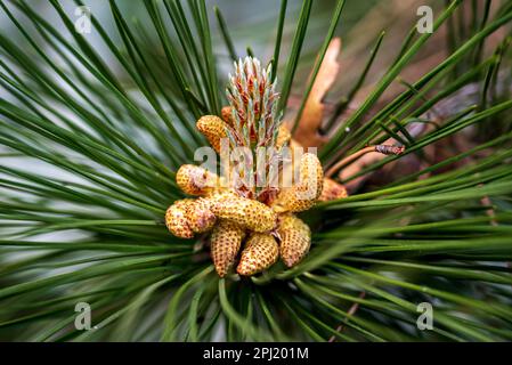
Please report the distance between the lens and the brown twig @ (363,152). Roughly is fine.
~26 cm.

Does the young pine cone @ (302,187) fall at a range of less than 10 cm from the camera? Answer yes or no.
No.

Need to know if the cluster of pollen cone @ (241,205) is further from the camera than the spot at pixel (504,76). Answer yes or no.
No.

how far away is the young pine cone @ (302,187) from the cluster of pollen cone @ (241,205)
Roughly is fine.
~2 cm.

